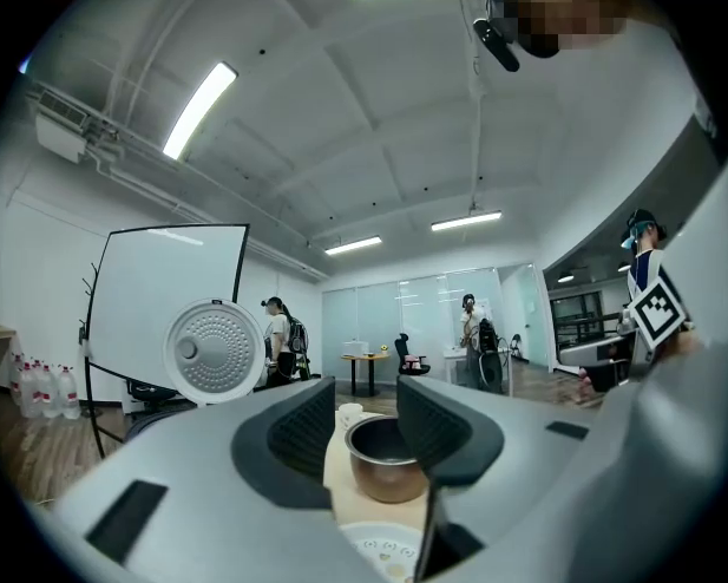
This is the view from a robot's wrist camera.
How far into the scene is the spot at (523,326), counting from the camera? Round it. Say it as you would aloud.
three hundred forty centimetres
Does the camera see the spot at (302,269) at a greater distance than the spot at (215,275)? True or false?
true
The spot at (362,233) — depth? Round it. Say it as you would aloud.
four hundred twenty-two centimetres
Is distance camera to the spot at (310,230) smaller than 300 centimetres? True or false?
false
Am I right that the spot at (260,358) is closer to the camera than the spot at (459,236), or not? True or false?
true
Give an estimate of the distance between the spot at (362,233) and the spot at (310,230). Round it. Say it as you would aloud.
one hundred thirty-two centimetres
